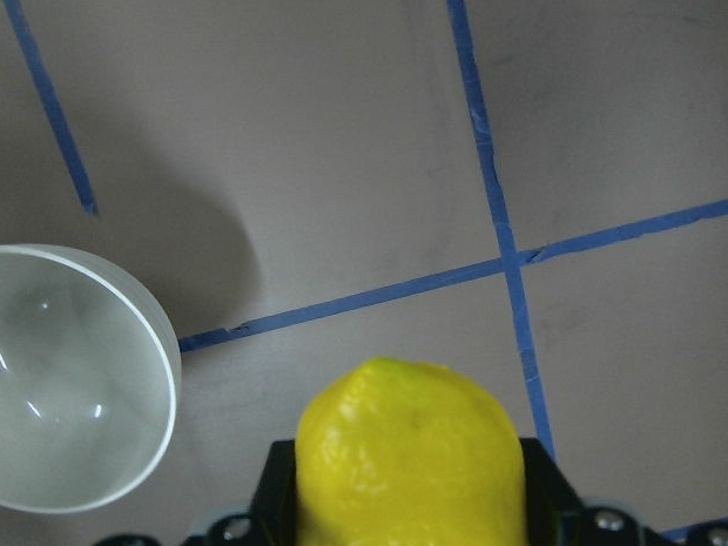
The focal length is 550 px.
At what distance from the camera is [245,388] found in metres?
0.372

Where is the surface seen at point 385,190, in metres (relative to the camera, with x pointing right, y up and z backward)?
(0.013, 0.051, -0.336)

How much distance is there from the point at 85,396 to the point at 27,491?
0.069 metres

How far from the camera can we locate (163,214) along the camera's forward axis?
13.34 inches

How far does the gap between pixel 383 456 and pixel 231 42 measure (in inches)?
10.59

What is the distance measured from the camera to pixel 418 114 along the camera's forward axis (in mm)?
324

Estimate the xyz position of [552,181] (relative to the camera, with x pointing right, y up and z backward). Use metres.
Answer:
(0.116, 0.056, -0.335)

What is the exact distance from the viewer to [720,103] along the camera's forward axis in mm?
323

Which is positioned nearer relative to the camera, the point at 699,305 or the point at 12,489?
the point at 12,489

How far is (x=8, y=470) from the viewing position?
0.324 m

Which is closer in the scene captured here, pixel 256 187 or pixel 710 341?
pixel 256 187

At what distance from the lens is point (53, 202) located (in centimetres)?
33.7

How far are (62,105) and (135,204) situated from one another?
70 mm

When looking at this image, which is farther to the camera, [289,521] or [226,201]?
[226,201]

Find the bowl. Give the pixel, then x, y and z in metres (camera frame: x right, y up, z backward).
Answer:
(56,377), at (-0.207, -0.071, -0.369)

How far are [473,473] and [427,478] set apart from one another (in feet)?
0.035

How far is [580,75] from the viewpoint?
1.044 feet

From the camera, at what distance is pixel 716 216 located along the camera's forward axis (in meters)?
0.342
